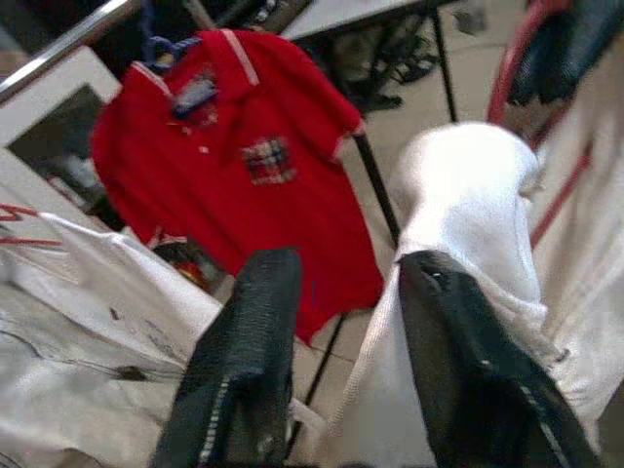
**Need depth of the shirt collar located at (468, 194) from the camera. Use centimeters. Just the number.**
10.9

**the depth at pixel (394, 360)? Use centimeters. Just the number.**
9.8

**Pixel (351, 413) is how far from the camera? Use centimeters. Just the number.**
9.8

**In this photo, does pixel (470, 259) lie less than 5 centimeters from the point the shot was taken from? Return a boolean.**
false

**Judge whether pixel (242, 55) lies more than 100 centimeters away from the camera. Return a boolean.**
false

